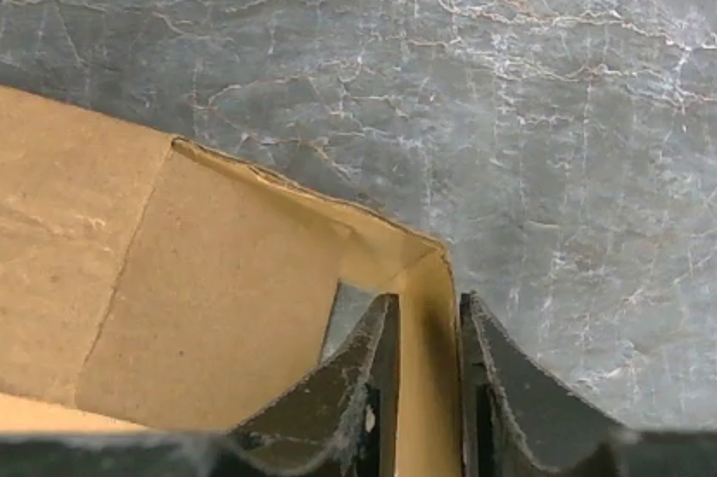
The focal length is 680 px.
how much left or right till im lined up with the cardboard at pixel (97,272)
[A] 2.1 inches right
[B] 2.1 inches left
[B] 2.1 inches left
